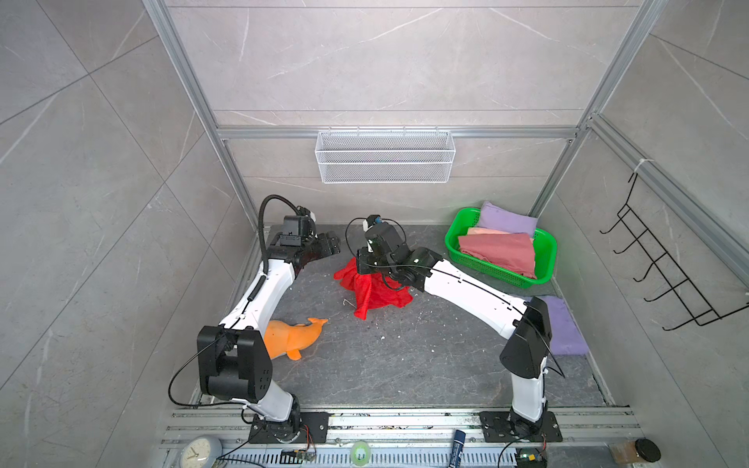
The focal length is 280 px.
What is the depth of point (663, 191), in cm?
65.7
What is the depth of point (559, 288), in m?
1.088
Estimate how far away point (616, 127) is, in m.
0.820
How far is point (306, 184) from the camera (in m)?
1.107
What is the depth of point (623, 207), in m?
0.784
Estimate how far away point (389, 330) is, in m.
0.928
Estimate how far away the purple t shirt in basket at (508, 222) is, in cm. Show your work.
Opposite edges: (479, 212), (536, 232)
Physical size: about 22.4 cm
Apparent size = sqrt((536 - 479)^2 + (232 - 212)^2) = 60 px
Distance = focal length * physical size / apparent size = 280 * 22.4 / 60 = 104.5 cm
